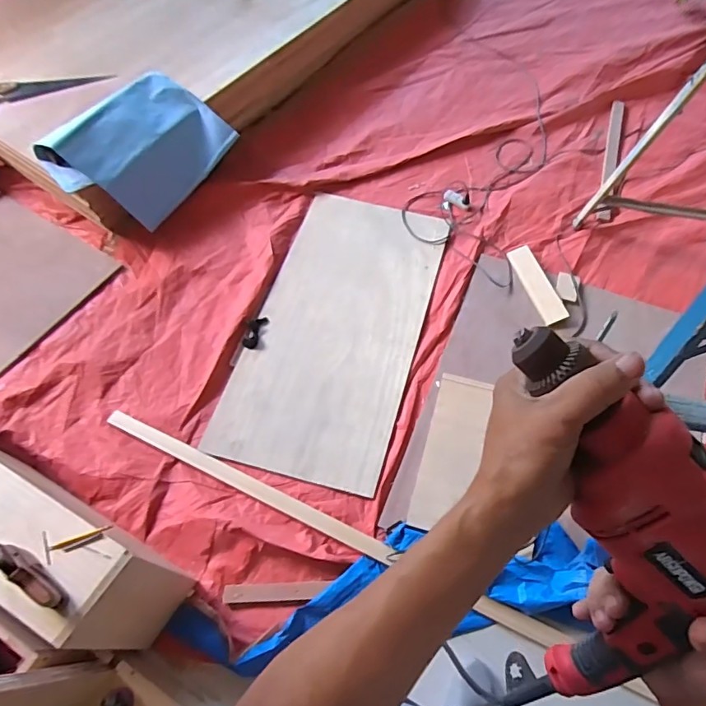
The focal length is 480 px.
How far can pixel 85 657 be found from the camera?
1.042 meters

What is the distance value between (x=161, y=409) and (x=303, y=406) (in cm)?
43.3

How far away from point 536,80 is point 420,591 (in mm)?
2486

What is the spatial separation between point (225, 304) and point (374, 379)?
0.600 meters

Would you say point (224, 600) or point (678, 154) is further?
point (678, 154)

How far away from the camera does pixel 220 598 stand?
47.66 inches

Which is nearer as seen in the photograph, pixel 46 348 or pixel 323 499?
pixel 323 499

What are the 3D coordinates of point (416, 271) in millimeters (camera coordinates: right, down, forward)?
(231, -283, 1708)

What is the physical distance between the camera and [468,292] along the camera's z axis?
66.29 inches

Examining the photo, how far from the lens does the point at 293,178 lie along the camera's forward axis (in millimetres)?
1937

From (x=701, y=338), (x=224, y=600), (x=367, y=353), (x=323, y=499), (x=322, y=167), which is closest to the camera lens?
(x=701, y=338)

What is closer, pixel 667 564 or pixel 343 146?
pixel 667 564

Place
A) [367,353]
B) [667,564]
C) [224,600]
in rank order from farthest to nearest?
[367,353] → [224,600] → [667,564]

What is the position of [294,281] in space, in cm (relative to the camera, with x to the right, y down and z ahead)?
(-20.0, -24.5, 171.1)

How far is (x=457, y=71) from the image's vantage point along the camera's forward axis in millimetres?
2205

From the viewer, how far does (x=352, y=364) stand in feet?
5.016

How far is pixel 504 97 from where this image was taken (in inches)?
84.77

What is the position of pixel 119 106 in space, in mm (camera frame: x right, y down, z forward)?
(-789, -834, 1774)

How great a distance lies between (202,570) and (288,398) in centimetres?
54.0

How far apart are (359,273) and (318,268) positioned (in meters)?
0.151

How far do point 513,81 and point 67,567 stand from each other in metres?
2.421

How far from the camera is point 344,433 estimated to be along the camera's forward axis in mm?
1434

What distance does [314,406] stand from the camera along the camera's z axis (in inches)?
58.59
